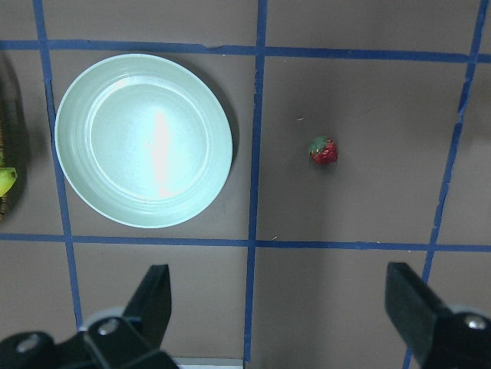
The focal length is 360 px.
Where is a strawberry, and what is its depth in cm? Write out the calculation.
Pixel: (323, 150)
Endpoints: (309, 150), (337, 150)
Size in the image = 337 - 309 = 28 px
Physical size ≈ 3.1 cm
Distance = focal length · physical size / size in the image = 360 · 3.1 / 28 = 39.9 cm
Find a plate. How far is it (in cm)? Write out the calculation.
Pixel: (143, 137)
Endpoints: (78, 76), (207, 205)
Size in the image = √((207 - 78)² + (205 - 76)²) = 182 px
Physical size ≈ 19.8 cm
Distance = focal length · physical size / size in the image = 360 · 19.8 / 182 = 39.2 cm
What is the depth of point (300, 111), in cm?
42.0
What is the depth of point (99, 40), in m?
0.393
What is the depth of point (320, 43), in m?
0.397
